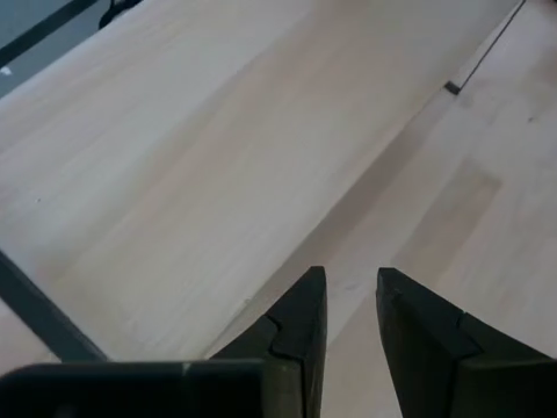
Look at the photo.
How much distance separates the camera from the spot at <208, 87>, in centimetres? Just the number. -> 24.5
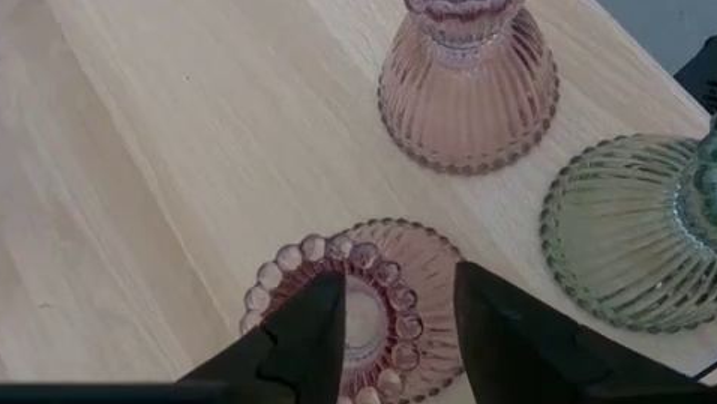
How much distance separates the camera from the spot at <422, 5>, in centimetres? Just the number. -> 11.0
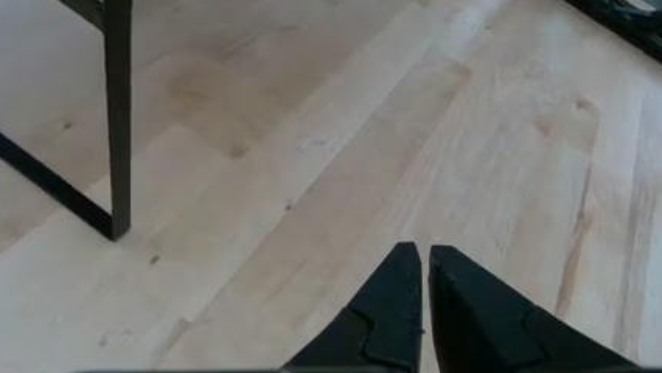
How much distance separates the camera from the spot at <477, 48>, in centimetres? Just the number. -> 50.7
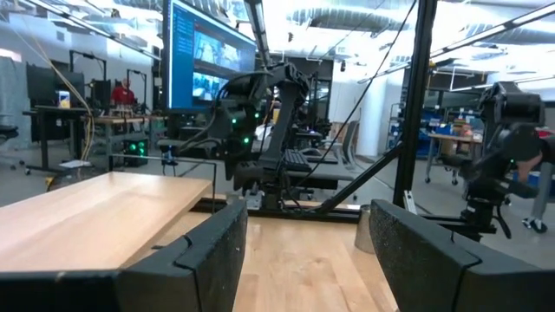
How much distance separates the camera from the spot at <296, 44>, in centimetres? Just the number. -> 489.4
